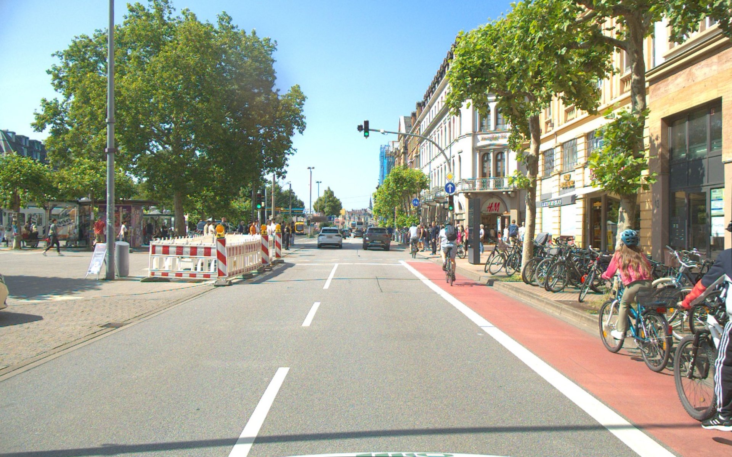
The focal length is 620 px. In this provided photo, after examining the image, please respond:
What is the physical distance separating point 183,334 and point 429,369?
4.22m

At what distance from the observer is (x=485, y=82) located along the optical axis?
16418mm

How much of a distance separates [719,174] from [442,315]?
32.8 feet

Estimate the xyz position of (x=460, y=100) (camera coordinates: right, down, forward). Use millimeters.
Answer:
(2397, -3204, 16657)

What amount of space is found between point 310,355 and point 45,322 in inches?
212

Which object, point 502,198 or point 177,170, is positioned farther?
point 502,198

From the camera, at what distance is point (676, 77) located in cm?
1775

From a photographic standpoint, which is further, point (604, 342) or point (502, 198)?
point (502, 198)

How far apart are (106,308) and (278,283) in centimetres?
582

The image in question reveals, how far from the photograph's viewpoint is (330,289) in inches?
600

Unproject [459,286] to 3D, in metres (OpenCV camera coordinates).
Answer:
(2.34, 1.58, 16.33)

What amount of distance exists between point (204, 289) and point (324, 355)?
9386 millimetres

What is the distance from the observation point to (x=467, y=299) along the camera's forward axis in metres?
13.4

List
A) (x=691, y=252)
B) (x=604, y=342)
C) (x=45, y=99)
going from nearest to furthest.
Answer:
(x=604, y=342), (x=691, y=252), (x=45, y=99)

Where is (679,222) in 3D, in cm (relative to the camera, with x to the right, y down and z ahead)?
(907, -6, 1811)

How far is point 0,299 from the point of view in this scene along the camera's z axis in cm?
1031

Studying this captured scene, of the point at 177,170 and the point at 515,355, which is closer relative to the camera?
the point at 515,355

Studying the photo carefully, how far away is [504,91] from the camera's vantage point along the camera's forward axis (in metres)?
17.2

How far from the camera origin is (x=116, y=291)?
49.3 ft

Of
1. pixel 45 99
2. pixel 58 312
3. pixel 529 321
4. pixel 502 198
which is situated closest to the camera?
pixel 529 321

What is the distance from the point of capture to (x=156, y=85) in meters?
44.8

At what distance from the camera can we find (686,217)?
57.6 feet

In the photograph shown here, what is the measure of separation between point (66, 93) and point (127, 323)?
42636mm
